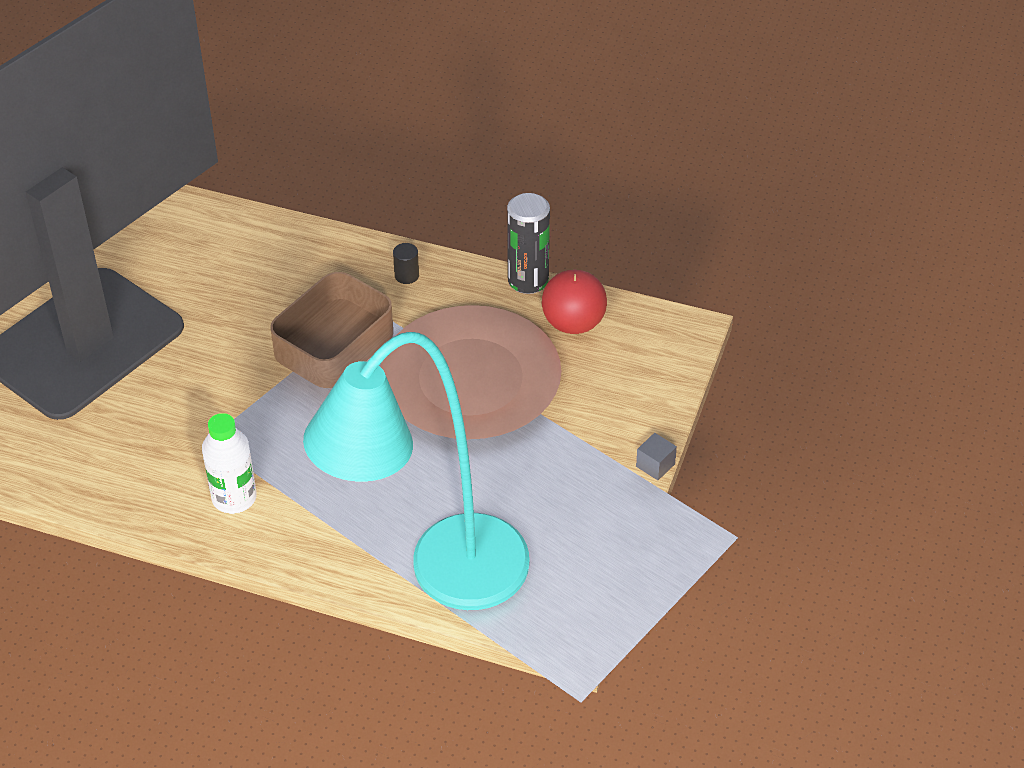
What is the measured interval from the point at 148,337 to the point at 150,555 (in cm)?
32.8

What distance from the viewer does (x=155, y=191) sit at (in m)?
2.359

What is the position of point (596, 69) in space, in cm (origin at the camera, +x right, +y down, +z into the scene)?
(18.0, -66.9, 404.7)

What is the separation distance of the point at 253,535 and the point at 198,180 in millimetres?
1753

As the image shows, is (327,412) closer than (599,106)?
Yes

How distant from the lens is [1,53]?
408.9 centimetres

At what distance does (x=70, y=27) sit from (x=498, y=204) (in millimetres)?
1724

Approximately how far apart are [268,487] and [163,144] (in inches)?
17.54

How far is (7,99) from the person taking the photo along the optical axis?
2083 mm

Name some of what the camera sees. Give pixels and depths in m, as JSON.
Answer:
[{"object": "can", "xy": [528, 242], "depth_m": 2.383}, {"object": "plate", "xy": [483, 368], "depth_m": 2.363}]

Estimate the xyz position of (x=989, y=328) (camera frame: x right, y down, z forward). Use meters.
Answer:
(0.887, -0.103, 3.535)

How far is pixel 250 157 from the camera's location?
3861mm

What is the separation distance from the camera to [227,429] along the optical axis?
2.132 meters

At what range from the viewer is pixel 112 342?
2.387 metres

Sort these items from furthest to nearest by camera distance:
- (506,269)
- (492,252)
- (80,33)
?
(492,252) > (506,269) > (80,33)

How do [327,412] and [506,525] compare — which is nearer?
[327,412]

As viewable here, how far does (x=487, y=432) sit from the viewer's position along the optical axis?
2.280 metres

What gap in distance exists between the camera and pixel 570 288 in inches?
92.85
